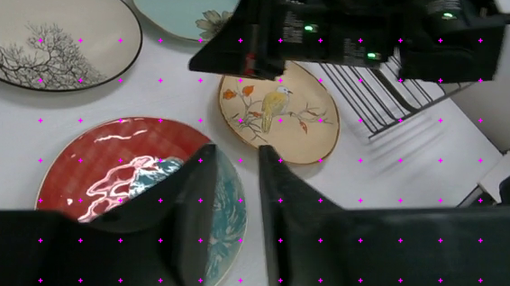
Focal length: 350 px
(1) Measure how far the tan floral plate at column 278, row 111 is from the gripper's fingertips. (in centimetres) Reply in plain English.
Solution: About 38.5 cm from the tan floral plate at column 278, row 111.
